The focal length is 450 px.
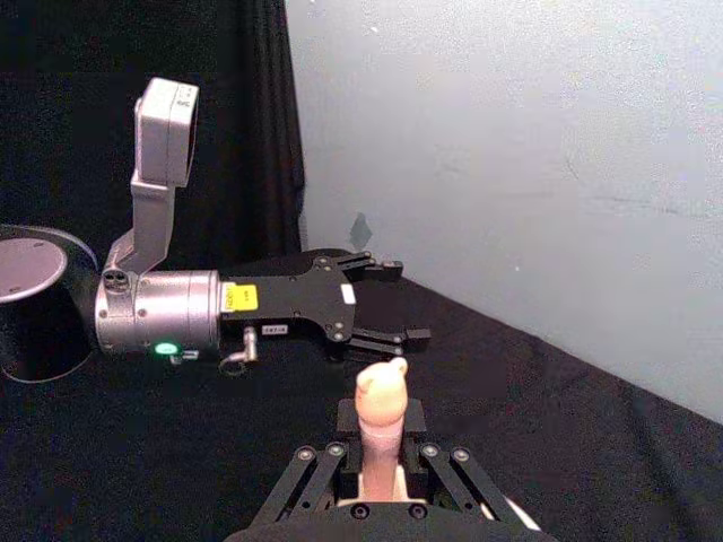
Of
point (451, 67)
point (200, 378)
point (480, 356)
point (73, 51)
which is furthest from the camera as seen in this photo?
point (73, 51)

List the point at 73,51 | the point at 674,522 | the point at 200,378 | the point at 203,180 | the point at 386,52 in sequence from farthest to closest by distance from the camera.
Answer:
the point at 203,180
the point at 73,51
the point at 386,52
the point at 200,378
the point at 674,522

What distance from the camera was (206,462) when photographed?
0.35m

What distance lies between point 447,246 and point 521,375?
0.23 meters

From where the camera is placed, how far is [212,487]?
0.33 m

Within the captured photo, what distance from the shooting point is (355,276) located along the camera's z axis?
0.37m

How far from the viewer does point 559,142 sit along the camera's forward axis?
468 mm

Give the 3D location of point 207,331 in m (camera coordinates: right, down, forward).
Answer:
(-0.102, 0.041, 0.300)

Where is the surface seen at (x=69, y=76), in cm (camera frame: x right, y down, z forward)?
(-47.9, -32.3, 73.0)

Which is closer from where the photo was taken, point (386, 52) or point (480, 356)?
point (480, 356)

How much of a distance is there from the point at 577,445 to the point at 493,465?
0.257ft

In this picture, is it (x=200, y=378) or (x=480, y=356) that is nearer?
(x=200, y=378)

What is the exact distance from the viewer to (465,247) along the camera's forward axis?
61.2 cm

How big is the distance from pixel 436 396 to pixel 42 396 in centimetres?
38.2

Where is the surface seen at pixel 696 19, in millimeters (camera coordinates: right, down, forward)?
(269, -200, 352)

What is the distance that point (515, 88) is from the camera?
0.50 m

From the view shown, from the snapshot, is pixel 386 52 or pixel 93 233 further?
pixel 93 233

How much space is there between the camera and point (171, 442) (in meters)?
0.37

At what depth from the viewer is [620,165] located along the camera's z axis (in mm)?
422

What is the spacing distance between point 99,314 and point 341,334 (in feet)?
0.51

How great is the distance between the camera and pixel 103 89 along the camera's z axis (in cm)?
76.0

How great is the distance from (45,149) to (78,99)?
0.10m

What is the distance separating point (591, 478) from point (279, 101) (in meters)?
0.81
